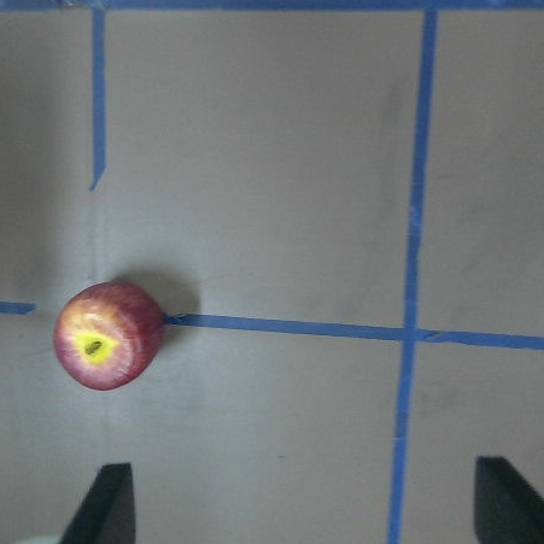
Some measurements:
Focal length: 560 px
| TCP advance needed to reach the red apple at (x=107, y=334) | 23.4 cm |
| the red apple at (x=107, y=334) left-right relation to gripper | Left |
